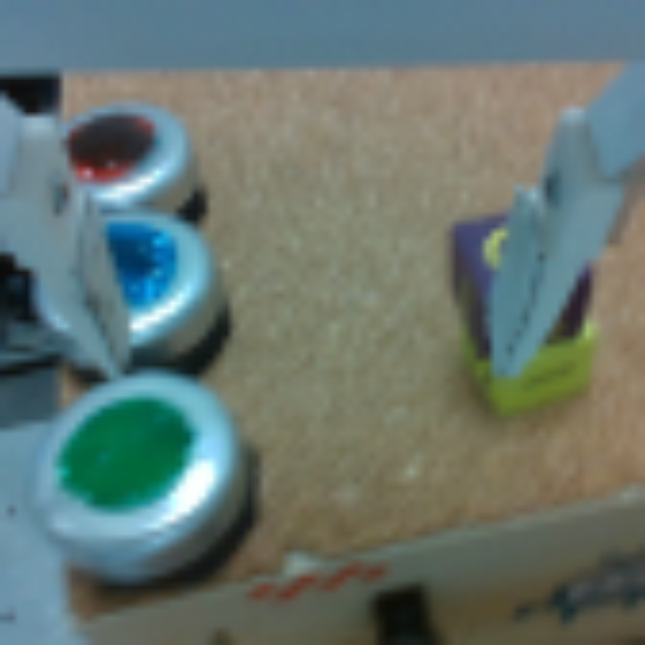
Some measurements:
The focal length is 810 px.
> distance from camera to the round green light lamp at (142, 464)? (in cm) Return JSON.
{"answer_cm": 25.6}
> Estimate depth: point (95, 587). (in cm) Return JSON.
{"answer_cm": 27.3}
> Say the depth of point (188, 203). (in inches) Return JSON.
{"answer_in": 14.3}
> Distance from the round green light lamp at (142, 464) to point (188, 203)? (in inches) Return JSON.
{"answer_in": 5.7}
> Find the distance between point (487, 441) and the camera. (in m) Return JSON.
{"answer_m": 0.291}
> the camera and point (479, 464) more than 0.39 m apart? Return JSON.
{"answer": false}
